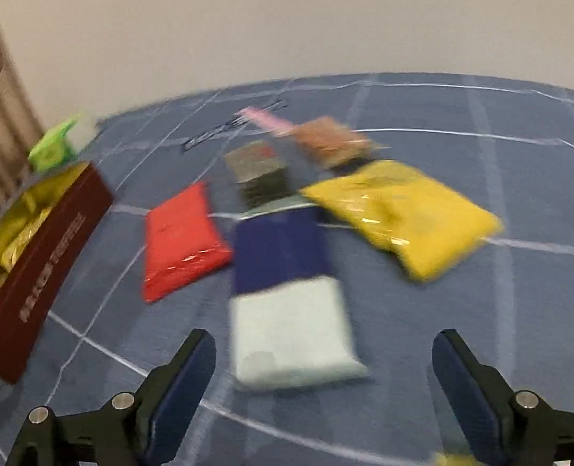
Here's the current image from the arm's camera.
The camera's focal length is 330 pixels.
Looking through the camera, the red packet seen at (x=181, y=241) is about 20.9 centimeters away.
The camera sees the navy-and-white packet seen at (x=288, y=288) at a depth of 15.7 centimeters.
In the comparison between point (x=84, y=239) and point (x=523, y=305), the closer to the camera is point (x=523, y=305).
